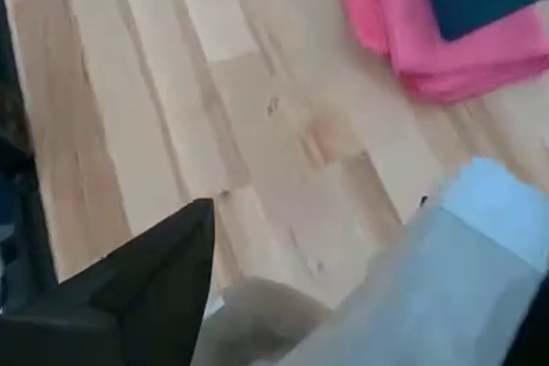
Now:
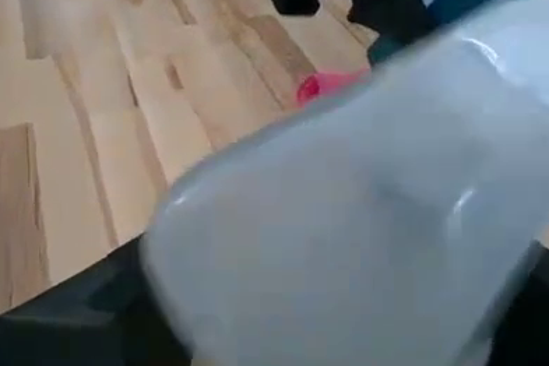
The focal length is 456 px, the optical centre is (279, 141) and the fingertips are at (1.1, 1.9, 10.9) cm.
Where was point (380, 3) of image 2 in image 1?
out of view
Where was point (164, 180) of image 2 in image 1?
[204, 59]
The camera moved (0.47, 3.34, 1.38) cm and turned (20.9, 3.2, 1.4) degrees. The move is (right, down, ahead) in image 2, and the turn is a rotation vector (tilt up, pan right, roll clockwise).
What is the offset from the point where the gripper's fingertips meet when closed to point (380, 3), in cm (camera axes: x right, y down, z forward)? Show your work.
Same point in image 1: out of view, so can't triangulate
Depth: about 32.1 cm
Right of the camera = (x - centre x) * depth / focal length = (380 - 279) * 32.1 / 456 = 7.1 cm
Down from the camera = (y - centre y) * depth / focal length = (3 - 141) * 32.1 / 456 = -9.7 cm
From the fingertips = (right, down, depth) - fingertips = (7.1, -9.7, 32.1) - (1.1, 1.9, 10.9) = (6.0, -11.6, 21.2) cm
Would the fingertips close on that exact spot? no
